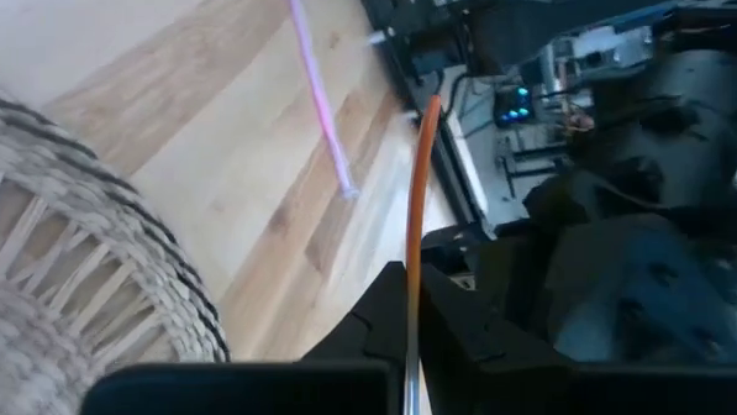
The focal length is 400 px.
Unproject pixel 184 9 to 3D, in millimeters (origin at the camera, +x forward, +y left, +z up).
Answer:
(245, 111, 120)

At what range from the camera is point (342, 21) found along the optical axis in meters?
0.409

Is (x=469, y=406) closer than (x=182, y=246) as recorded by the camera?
Yes

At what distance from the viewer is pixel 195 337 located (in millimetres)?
220

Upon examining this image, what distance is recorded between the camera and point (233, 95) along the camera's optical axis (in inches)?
10.68

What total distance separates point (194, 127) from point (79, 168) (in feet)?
0.238

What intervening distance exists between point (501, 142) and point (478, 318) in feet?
16.105

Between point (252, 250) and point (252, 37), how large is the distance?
153 mm

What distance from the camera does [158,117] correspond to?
222 mm

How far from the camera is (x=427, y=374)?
0.288 feet

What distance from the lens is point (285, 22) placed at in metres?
0.330

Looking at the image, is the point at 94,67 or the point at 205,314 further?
the point at 205,314

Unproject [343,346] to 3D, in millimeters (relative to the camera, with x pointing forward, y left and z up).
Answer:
(63, 4, -22)

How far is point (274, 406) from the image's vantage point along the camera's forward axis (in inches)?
1.44

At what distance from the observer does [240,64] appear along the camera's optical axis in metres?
0.280

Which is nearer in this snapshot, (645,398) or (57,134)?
(645,398)

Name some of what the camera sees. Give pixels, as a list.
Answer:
- thin orange handle (417, 184)

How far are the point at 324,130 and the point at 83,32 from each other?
0.192 m
